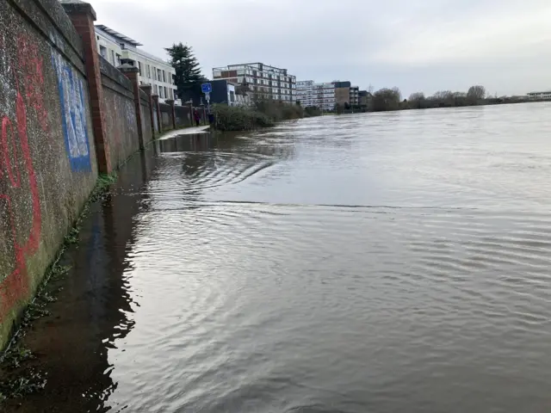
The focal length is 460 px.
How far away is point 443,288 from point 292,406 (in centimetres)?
184

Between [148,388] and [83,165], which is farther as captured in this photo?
[83,165]

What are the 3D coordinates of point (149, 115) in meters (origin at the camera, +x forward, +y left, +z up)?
(23.14, 6.38, 4.60)

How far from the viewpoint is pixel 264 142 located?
2017 cm

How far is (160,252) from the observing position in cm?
467

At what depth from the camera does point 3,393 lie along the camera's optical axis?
2312 millimetres

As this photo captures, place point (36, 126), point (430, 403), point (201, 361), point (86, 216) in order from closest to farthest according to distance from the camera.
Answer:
point (430, 403)
point (201, 361)
point (36, 126)
point (86, 216)

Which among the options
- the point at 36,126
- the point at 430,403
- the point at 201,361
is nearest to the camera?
the point at 430,403

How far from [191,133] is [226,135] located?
305 cm

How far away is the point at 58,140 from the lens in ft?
16.8

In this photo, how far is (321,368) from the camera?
2557 millimetres

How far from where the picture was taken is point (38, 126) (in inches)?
163

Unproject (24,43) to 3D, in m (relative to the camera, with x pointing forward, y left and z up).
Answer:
(4.02, 2.21, 1.43)

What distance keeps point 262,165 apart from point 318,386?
9284 mm

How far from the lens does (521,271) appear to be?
12.7 feet

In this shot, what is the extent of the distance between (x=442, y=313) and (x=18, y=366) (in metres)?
2.67

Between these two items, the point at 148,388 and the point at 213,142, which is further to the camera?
the point at 213,142

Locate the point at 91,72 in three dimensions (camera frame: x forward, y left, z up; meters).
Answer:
(8.89, 3.57, 2.60)

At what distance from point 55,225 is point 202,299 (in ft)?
6.23

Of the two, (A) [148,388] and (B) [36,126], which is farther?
(B) [36,126]

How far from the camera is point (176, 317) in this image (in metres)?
3.21

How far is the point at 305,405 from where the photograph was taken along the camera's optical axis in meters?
2.26

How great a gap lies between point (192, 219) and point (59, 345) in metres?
3.25
